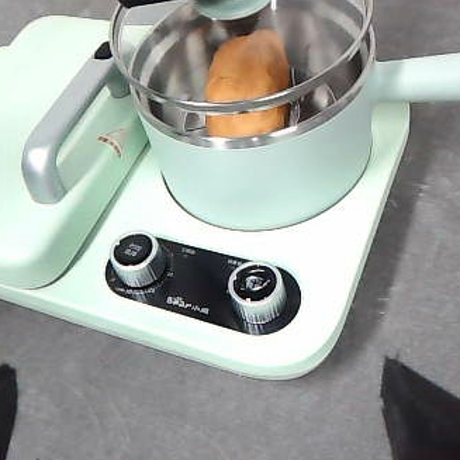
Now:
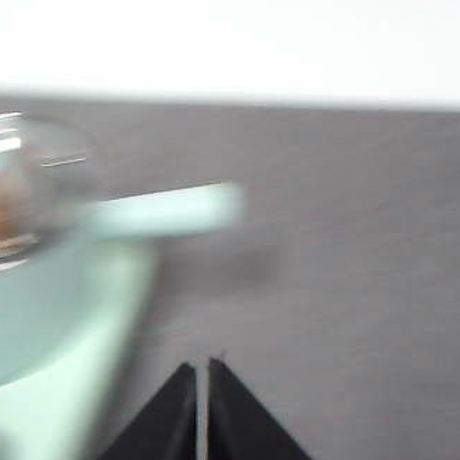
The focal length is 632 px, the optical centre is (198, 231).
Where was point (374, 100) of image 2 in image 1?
out of view
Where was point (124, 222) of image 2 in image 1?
[405, 86]
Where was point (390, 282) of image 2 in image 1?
out of view
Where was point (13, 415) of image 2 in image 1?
[297, 253]
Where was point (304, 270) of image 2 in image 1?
out of view
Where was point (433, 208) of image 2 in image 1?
out of view
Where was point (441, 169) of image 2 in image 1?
out of view
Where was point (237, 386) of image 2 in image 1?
on the gripper
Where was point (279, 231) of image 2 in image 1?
out of view
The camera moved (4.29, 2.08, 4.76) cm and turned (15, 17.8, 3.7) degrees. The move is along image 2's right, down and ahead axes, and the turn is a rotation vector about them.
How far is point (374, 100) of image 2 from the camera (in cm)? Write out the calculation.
Match in image 1: out of view, so can't triangulate
Depth ≈ 74.0 cm
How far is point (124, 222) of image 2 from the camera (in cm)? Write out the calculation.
Match in image 1: (405, 86)
Lens distortion: small
Corrected for the turn = (405, 86) rotated by (-15, -17.8, -3.7) degrees = (194, 252)
Disparity in x = 194 − 124 = 70 px
Pixels from centre = 194 − 198 = -4 px
Depth = (focal length × move right − pixels from centre × move ahead) / disparity = (632 × 4.29 − (-4) × 4.76) / 70 = (2711.28 − (-19.04)) / 70 = 2730.32 / 70 = 39.0 cm
